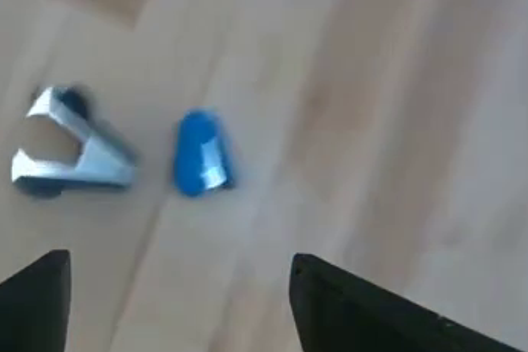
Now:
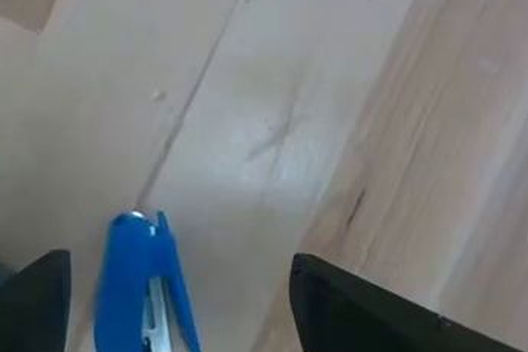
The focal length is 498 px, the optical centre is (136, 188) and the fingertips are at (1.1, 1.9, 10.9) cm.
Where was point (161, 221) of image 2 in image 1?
[211, 114]
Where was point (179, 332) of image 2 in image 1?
[225, 173]
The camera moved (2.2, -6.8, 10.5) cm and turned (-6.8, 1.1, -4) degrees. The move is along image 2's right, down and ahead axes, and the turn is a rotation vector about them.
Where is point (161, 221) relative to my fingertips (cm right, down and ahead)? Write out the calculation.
In image 1: (211, 114)
Lens distortion: small
Corrected for the turn = (211, 114) rotated by (6.8, -1.1, 4) degrees = (210, 58)
Shift in y = 58 - 221 = -163 px
Pixels from centre = 58 - 188 = -130 px
Depth = (focal length * move down - pixels from centre * move ahead) / shift = (498 * (-6.8) - (-130) * 10.5) / (-163) = (-3386.4 - (-1365)) / (-163) = -2021.4 / (-163) = 12.4 cm
Right of the camera = (x - centre x) * depth / focal length = (161 - 136) * 12.4 / 498 = 0.6 cm
Down from the camera = (y - centre y) * depth / focal length = (221 - 188) * 12.4 / 498 = 0.8 cm
From the fingertips = (right, down, depth) - fingertips = (0.6, 0.8, 12.4) - (1.1, 1.9, 10.9) = (-0.5, -1.1, 1.5) cm
Is that point where the fingertips would close? no
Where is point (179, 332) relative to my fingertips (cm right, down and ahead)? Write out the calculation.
In image 1: (225, 173)
Lens distortion: small
Corrected for the turn = (225, 173) rotated by (6.8, -1.1, 4) degrees = (219, 120)
Shift in y = 120 - 332 = -212 px
Pixels from centre = 120 - 188 = -68 px
Depth = (focal length * move down - pixels from centre * move ahead) / shift = (498 * (-6.8) - (-68) * 10.5) / (-212) = (-3386.4 - (-714)) / (-212) = -2672.4 / (-212) = 12.6 cm
Right of the camera = (x - centre x) * depth / focal length = (179 - 136) * 12.6 / 498 = 1.1 cm
Down from the camera = (y - centre y) * depth / focal length = (332 - 188) * 12.6 / 498 = 3.6 cm
From the fingertips = (right, down, depth) - fingertips = (1.1, 3.6, 12.6) - (1.1, 1.9, 10.9) = (0.0, 1.7, 1.7) cm
Is that point where the fingertips would close? no
